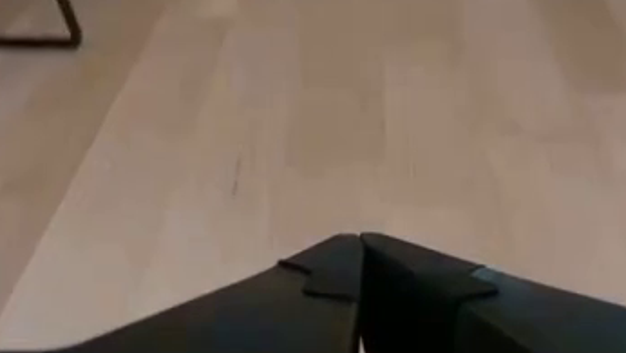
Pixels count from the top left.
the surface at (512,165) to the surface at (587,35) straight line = 5.5 inches
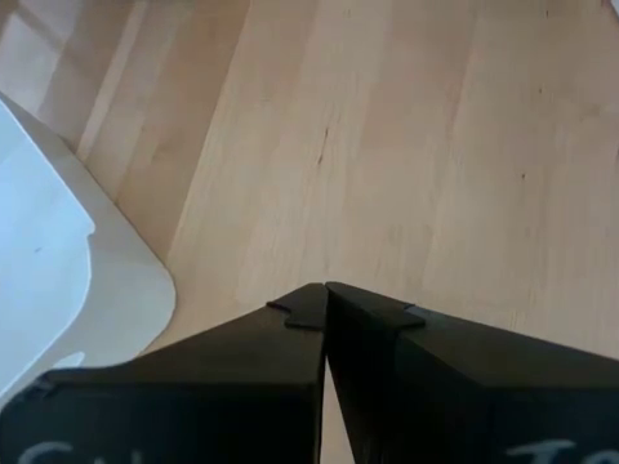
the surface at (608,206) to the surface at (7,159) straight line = 14.8 inches
